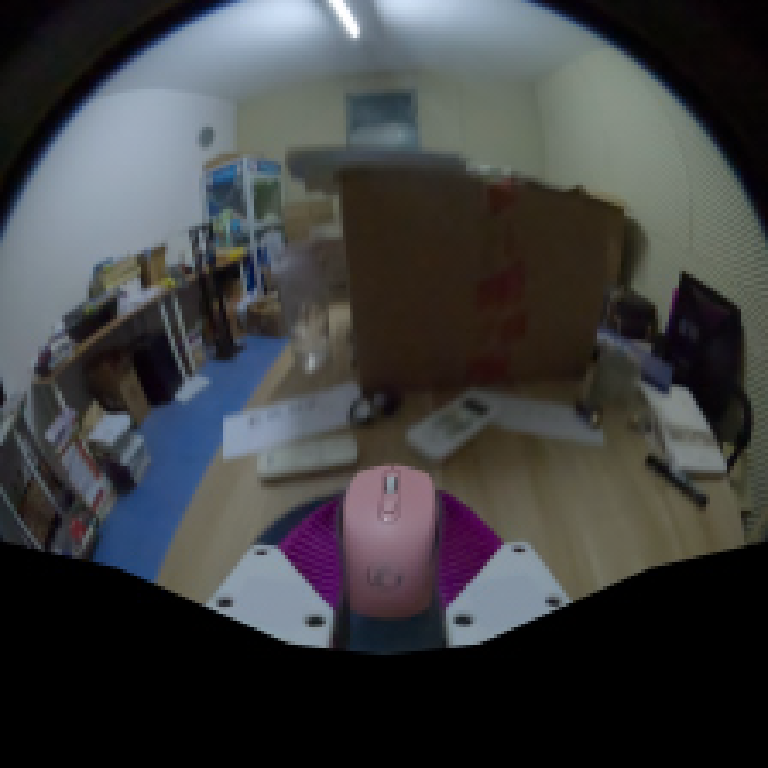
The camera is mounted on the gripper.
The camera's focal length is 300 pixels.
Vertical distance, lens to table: 257 mm
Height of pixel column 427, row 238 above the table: 223 mm
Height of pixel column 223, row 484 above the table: 0 mm
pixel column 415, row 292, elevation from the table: 155 mm
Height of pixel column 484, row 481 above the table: 0 mm
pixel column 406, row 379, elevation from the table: 25 mm
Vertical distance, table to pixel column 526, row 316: 117 mm
